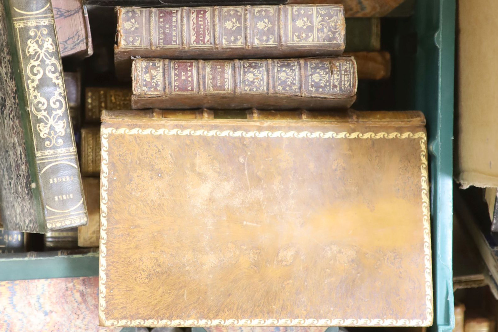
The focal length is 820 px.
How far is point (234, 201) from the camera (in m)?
0.62
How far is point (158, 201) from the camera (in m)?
0.62
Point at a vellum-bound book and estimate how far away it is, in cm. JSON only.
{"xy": [265, 221], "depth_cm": 62.1}
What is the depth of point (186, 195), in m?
0.62
